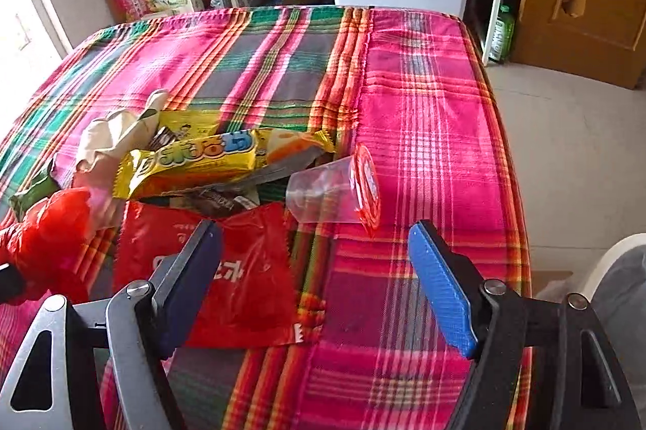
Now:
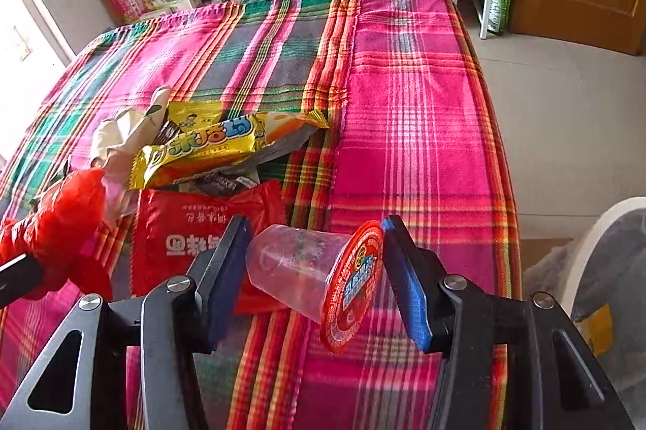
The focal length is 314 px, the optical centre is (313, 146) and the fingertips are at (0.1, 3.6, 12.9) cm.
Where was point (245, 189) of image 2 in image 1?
[243, 210]
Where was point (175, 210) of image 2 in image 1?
[165, 228]
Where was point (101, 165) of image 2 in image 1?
[88, 168]
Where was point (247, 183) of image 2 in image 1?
[245, 204]
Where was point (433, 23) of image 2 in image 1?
[447, 46]
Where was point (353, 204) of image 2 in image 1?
[361, 234]
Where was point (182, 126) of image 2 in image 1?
[177, 135]
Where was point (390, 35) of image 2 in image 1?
[403, 56]
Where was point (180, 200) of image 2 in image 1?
[171, 217]
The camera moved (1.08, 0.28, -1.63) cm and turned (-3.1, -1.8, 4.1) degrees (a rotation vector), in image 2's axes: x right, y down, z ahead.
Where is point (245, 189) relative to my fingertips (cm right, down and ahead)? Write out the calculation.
In image 1: (243, 210)
Lens distortion: small
Without the rotation = (243, 210) rotated by (3.1, 1.8, -4.1) degrees = (258, 197)
Parallax in x = 258 − 245 = 13 px
Pixels from centre = 258 − 313 = -55 px
Depth = (focal length × move right − pixels from centre × move ahead) / parallax = (314 × 1.08 − (-55) × (-1.63)) / 13 = (339.12 − 89.65) / 13 = 249.47 / 13 = 19.2 cm
Right of the camera ≈ -4.3 cm
Down from the camera ≈ 2.7 cm
Offset = (right, down, depth) − fingertips = (-4.3, 2.7, 19.2) − (0.1, 3.6, 12.9) = (-4.4, -0.9, 6.3) cm
Between the fingers? no
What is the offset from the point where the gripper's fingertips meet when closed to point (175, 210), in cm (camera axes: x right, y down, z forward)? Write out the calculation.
In image 1: (165, 228)
Lens distortion: too large to triangulate
Depth by eye ≈ 16.7 cm
Right of the camera ≈ -8.0 cm
Down from the camera ≈ 3.7 cm
Offset = (right, down, depth) − fingertips = (-8.0, 3.7, 16.7) − (0.1, 3.6, 12.9) = (-8.1, 0.1, 3.8) cm
Between the fingers? no
